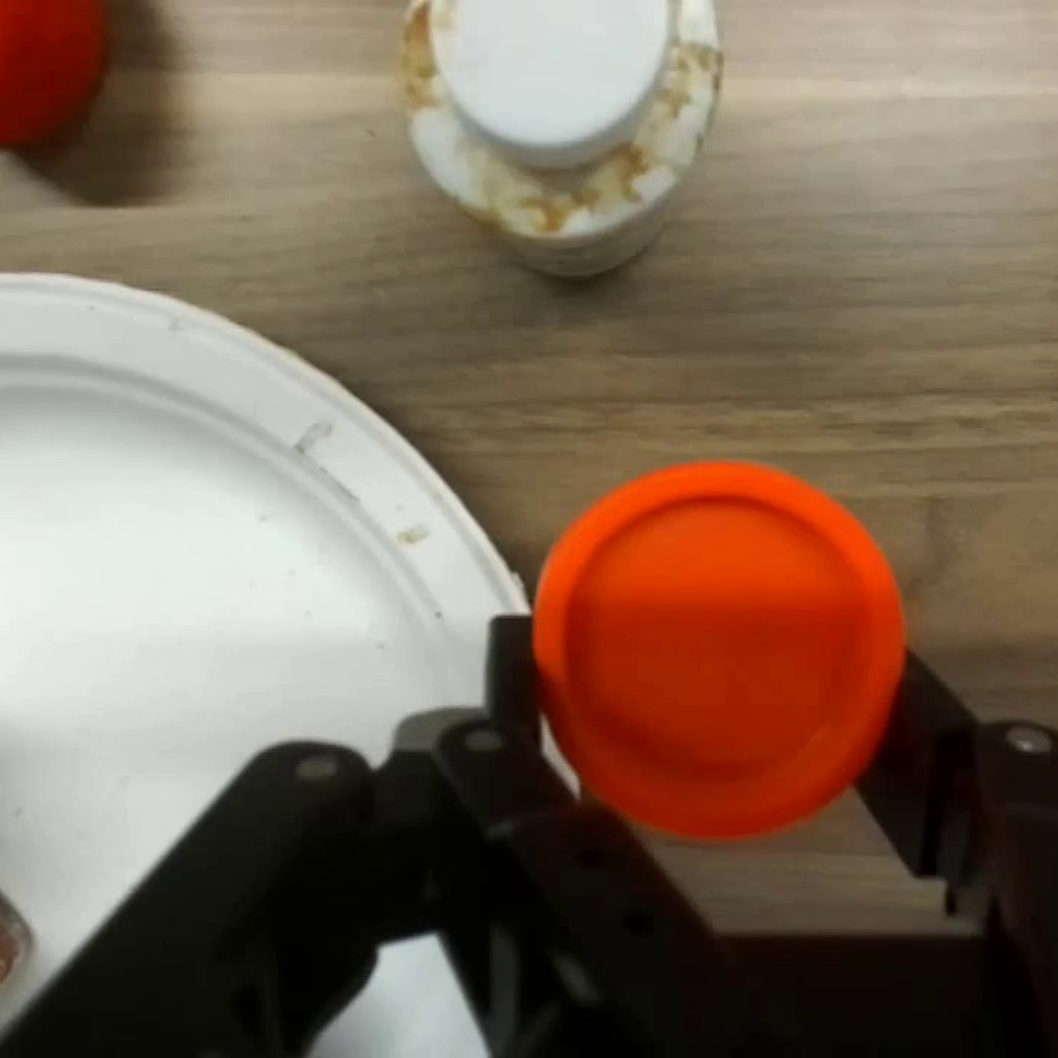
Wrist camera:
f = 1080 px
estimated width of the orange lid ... 5 centimeters
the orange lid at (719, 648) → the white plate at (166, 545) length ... 13 centimeters
